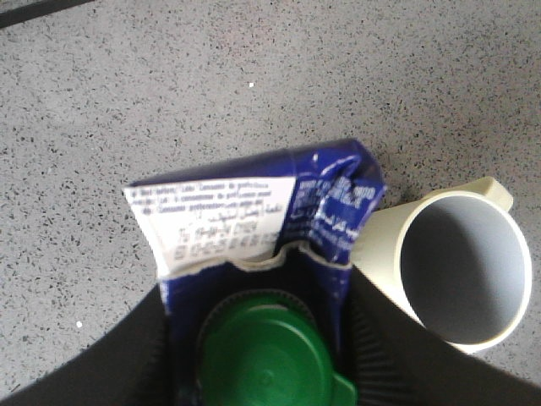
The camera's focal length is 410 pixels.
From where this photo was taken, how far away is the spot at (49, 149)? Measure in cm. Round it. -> 28 cm
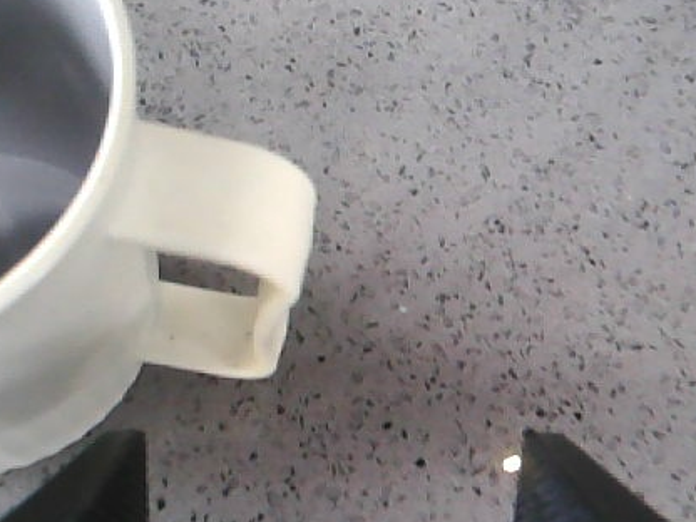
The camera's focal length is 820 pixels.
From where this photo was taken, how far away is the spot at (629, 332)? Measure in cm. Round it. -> 21 cm
